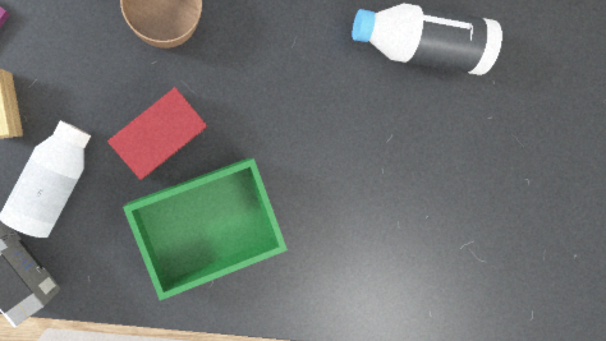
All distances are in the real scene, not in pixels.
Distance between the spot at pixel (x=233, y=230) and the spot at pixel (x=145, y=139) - 13 centimetres
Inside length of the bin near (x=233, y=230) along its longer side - 12 centimetres
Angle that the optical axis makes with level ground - 78°
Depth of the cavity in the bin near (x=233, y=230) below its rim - 5 centimetres
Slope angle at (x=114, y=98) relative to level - 0°
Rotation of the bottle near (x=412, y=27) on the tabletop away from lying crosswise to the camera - 8°
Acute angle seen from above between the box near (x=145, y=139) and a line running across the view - 39°
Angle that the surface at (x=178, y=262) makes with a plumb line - 90°
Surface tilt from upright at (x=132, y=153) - 90°
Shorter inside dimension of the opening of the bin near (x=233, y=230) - 8 centimetres
